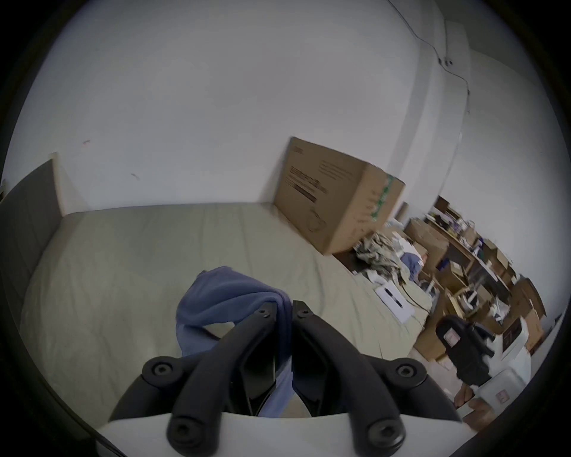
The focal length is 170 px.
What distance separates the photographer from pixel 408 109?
1.39 m

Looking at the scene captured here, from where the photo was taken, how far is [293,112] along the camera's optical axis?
35.89 inches

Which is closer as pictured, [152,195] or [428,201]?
[152,195]

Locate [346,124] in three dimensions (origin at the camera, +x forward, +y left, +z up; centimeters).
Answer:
(115.2, -49.9, 85.2)

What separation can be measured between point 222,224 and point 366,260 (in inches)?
31.30

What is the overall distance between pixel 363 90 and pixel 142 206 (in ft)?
5.92

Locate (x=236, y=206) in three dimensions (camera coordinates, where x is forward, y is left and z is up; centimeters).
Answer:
(101.6, 30.9, 13.8)

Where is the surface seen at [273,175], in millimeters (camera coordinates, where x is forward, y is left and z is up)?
(1132, 86, 369)

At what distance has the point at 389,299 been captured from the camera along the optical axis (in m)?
0.66

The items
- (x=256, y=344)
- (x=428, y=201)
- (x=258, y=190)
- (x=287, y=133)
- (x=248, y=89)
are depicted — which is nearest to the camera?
(x=256, y=344)

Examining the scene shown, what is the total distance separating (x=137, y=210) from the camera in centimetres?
68.0

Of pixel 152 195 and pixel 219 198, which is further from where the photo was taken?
pixel 219 198

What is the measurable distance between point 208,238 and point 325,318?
0.57 metres

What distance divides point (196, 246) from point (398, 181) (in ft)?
3.63

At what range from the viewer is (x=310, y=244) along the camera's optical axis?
2.926 ft

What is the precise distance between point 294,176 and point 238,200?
1.324 feet

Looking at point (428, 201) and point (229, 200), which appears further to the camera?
point (428, 201)

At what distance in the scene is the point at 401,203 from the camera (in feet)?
7.66

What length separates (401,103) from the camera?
4.203ft

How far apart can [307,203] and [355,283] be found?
19.37 inches

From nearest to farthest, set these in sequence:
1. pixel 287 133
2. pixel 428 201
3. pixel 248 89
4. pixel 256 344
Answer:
pixel 256 344 → pixel 248 89 → pixel 287 133 → pixel 428 201

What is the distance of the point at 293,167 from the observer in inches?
40.57

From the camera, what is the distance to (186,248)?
0.59m
